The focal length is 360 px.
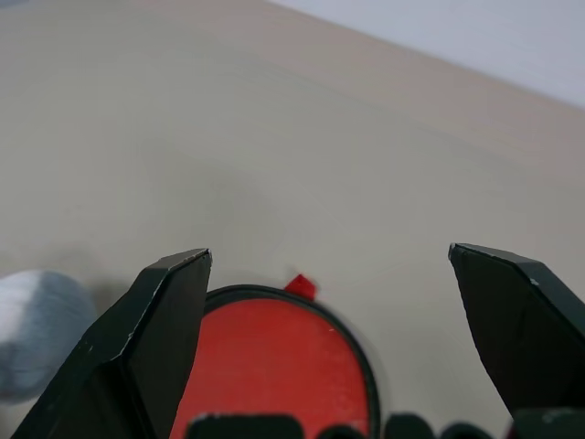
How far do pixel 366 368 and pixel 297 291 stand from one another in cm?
7.3

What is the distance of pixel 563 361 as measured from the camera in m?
0.062

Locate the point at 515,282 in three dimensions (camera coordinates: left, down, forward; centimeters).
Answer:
(-4.7, 1.3, 7.4)

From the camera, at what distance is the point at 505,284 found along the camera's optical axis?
0.077m

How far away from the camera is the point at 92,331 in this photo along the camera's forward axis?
6.3cm

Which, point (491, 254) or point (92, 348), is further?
point (491, 254)

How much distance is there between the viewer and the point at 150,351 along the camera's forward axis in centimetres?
6.5

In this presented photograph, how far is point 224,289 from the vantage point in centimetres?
26.7

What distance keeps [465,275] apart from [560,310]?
0.030 metres

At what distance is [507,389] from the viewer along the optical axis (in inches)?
2.96

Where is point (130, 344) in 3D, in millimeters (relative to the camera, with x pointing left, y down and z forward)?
(27, 21, 60)

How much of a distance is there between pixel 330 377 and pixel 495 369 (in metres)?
0.168

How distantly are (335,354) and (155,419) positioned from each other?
190 millimetres

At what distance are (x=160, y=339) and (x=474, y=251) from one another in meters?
0.076

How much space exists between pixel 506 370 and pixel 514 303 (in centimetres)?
1.5

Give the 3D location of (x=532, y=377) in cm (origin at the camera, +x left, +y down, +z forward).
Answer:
(-4.7, 3.0, 6.8)

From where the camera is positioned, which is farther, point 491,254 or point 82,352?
point 491,254

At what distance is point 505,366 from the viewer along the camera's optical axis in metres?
0.076

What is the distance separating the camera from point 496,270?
8.0 cm

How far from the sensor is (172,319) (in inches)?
2.91
